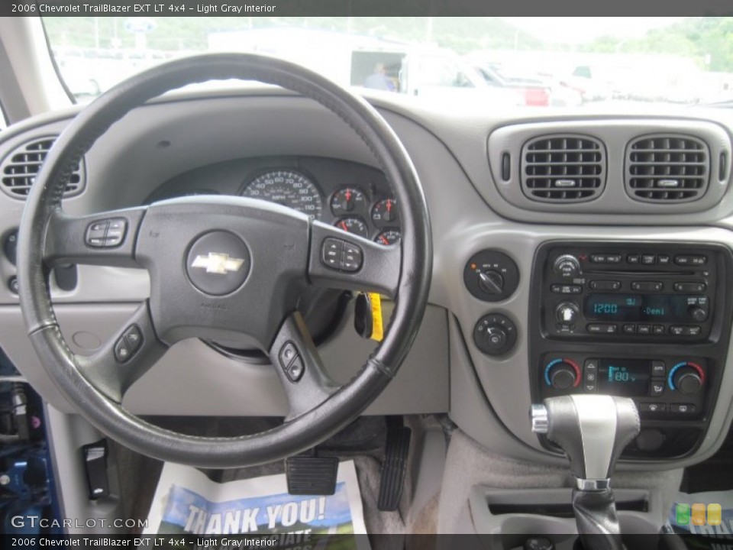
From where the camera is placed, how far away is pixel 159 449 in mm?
827

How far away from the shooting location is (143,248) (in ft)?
3.09

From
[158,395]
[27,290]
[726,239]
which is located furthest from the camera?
[158,395]

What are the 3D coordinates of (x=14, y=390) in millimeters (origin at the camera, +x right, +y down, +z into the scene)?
(-821, 270, 1498)

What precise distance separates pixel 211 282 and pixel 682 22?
43.0 inches

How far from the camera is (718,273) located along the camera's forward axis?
3.68ft

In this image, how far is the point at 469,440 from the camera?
4.49 ft

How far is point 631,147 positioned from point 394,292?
0.55m

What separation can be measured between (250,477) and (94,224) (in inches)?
35.3

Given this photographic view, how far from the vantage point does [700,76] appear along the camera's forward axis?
1.32m

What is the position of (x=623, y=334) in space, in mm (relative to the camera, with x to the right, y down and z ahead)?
(459, 107, 1149)

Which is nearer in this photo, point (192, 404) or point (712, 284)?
point (712, 284)

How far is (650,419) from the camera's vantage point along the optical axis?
1199 mm

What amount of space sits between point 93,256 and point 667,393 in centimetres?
101

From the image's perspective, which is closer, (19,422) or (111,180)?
(111,180)

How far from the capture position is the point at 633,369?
118cm

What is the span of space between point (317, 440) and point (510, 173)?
23.2 inches

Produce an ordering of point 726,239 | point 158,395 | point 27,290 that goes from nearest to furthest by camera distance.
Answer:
point 27,290 → point 726,239 → point 158,395

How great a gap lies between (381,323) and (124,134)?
626 millimetres

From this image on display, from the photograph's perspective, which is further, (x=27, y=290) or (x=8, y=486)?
(x=8, y=486)

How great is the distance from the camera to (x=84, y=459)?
1510mm

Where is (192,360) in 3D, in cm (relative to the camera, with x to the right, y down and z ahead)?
(-35, 17, 128)

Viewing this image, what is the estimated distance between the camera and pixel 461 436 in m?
1.39
